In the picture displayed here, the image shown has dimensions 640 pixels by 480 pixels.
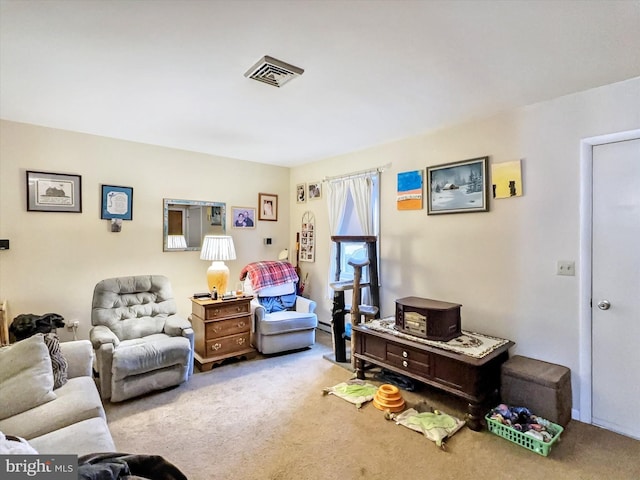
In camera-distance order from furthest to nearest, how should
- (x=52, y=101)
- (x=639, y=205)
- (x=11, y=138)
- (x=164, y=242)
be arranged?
(x=164, y=242), (x=11, y=138), (x=52, y=101), (x=639, y=205)

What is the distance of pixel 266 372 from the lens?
3217 mm

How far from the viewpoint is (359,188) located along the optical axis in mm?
3959

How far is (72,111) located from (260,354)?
9.98ft

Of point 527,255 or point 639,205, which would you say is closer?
point 639,205

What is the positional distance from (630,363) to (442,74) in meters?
2.38

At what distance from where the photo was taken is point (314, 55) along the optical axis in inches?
75.1

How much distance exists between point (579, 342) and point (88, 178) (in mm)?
4814

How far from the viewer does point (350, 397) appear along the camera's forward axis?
8.74ft

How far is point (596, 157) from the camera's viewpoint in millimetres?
2344

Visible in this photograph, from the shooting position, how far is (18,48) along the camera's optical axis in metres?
1.84

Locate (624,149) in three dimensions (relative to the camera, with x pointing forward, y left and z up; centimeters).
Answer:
(223, -216, 64)

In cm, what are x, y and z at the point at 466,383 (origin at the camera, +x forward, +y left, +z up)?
(228, -106, -104)

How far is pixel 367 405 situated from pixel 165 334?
2.06m

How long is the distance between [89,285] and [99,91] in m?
2.11

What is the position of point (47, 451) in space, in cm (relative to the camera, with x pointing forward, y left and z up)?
(138, 119, -93)

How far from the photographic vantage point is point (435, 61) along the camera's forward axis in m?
1.97

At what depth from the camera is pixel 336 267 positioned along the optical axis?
4000 mm

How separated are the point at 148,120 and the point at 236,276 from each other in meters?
2.30

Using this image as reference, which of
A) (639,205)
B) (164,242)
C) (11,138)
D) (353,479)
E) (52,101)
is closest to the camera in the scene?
(353,479)

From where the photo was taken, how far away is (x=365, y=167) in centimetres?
396

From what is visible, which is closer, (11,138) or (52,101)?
(52,101)

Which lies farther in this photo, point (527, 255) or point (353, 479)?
point (527, 255)
